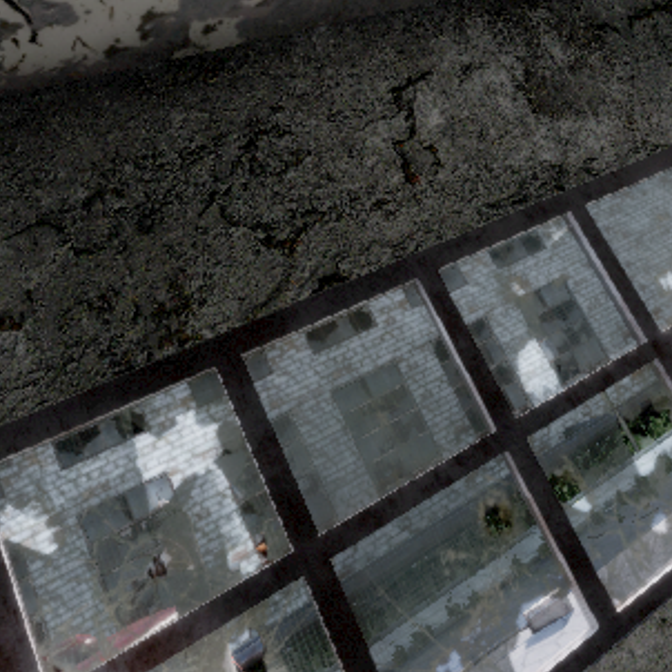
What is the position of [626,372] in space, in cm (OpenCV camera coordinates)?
(194, 24, 465)

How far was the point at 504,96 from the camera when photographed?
16.4 feet

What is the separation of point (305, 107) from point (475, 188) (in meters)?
1.27

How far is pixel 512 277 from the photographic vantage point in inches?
1228

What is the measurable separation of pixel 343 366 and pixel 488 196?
2424 cm

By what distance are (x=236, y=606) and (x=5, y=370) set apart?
64.6 inches

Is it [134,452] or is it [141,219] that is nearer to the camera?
[141,219]

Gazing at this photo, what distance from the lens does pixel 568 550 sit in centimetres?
429

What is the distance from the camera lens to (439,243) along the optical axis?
4.64 metres

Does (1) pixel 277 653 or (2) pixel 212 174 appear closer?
(2) pixel 212 174

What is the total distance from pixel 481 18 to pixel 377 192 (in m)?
1.85

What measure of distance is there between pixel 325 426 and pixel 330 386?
4.85 ft

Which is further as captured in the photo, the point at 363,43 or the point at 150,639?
the point at 363,43

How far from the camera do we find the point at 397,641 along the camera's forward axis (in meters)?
19.3

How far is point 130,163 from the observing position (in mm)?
4367

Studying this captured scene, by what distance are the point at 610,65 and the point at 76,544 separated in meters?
24.6

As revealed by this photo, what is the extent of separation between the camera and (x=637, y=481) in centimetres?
1905

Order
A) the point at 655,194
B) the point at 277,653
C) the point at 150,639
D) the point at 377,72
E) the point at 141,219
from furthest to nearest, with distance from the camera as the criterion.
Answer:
the point at 655,194 → the point at 277,653 → the point at 377,72 → the point at 141,219 → the point at 150,639

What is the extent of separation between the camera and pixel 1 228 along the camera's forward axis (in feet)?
13.6

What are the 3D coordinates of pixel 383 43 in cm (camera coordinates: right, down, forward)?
(34, -214, 493)

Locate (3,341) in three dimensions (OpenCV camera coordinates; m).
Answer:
(-1.65, -0.03, 4.02)

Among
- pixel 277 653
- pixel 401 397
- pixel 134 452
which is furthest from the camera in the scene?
pixel 401 397

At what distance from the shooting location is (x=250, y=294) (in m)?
4.30
